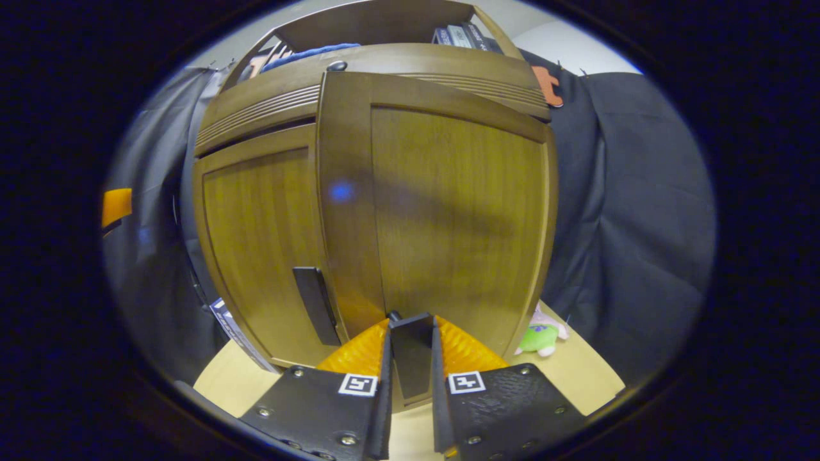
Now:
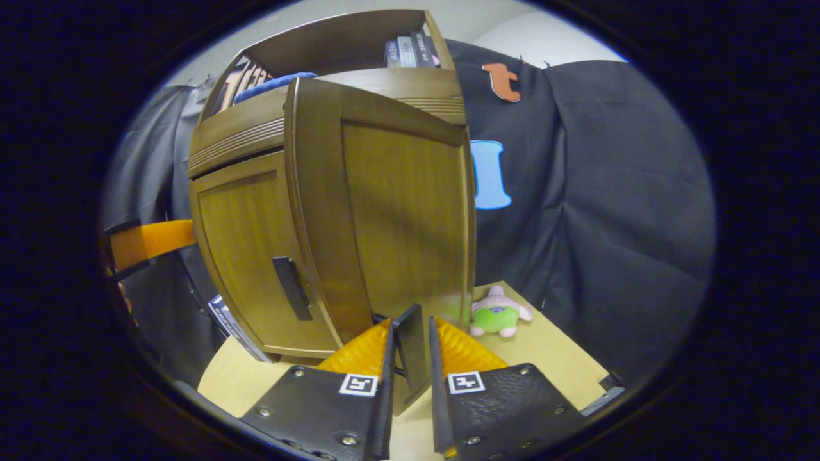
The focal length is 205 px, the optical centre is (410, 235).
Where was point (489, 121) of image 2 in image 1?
hidden
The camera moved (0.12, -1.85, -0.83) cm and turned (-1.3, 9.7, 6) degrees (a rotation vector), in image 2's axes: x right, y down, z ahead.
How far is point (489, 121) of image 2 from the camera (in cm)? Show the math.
In image 1: hidden, so can't triangulate
Estimated depth ~ 57.3 cm
